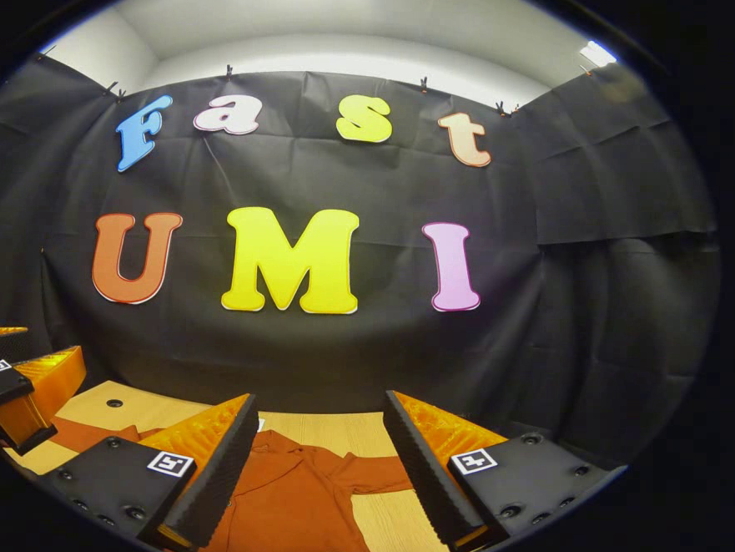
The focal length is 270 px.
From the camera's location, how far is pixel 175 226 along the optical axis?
60.1cm

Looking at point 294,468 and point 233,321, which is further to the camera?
point 233,321

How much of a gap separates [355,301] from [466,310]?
0.36 m

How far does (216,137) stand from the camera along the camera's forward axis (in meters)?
0.64

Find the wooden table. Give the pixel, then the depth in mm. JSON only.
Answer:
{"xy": [327, 429], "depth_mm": 607}

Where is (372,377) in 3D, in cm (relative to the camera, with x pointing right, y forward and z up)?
(2.4, 73.1, -33.4)

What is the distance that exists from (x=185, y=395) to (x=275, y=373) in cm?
31.3

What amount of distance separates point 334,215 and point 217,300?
418mm

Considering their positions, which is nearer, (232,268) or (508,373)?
(232,268)

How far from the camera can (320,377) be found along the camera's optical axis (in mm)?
689

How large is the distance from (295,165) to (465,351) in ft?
2.80

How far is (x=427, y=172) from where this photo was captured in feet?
2.77

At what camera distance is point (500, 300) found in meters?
0.85

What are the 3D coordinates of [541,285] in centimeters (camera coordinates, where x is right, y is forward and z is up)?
(69.4, 89.9, -3.7)

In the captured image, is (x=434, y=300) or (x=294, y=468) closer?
(x=294, y=468)

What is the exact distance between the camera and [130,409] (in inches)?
16.76

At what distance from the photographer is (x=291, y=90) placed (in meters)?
0.74

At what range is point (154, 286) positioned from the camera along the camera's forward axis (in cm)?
56.7
